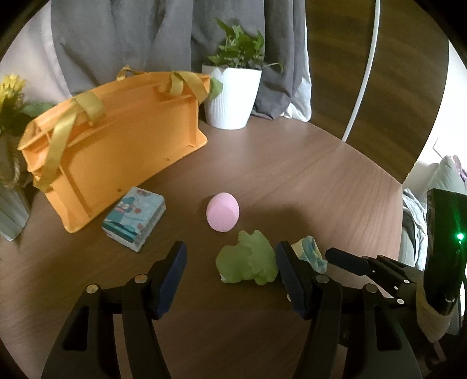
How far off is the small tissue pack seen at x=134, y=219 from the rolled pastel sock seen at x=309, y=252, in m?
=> About 0.183 meters apart.
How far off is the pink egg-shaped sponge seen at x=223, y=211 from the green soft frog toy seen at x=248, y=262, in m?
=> About 0.064 meters apart.
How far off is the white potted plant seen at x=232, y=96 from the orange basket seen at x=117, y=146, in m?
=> About 0.261 meters apart.
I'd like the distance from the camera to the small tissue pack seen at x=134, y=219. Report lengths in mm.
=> Depth: 174 millimeters.
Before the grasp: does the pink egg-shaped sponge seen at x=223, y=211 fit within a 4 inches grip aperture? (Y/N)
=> Y
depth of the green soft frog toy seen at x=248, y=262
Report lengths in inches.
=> It's 5.8 inches away.
